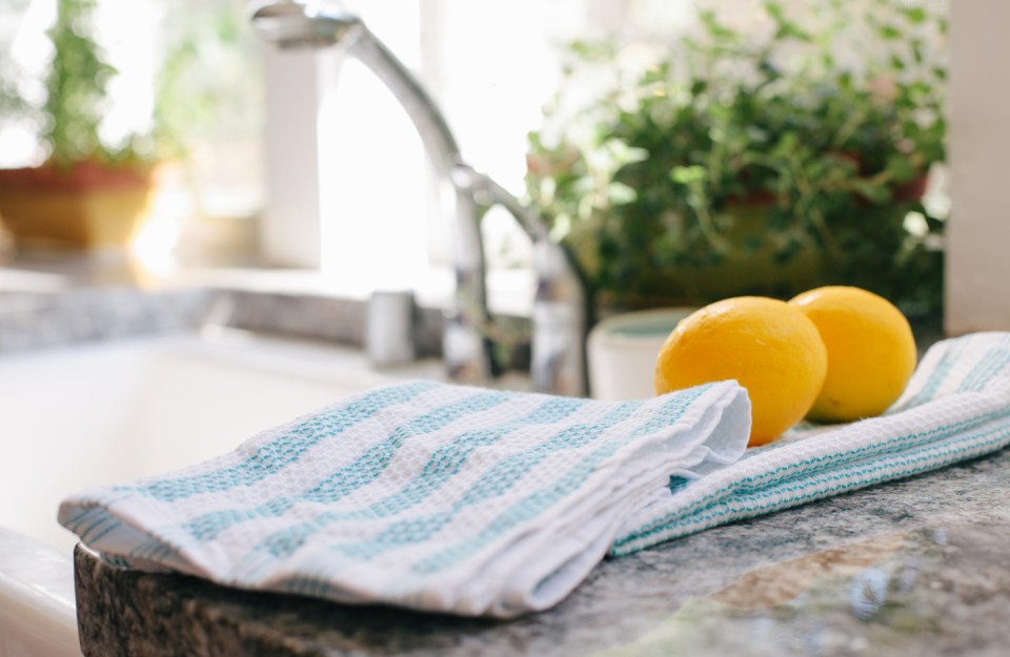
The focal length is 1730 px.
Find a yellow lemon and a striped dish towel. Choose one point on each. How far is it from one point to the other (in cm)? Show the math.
Yellow lemon: at (748, 357), depth ≈ 78.0 cm
Striped dish towel: at (422, 497), depth ≈ 66.9 cm
Difference across the image ≈ 15.1 cm
Depth difference = 78.0 - 66.9 = 11.1 cm
Distance = sqrt(difference across the image^2 + depth difference^2) = sqrt(15.1^2 + 11.1^2) = 18.7 cm
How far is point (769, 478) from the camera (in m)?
0.71
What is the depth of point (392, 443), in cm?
72.1
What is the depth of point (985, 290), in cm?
113.3
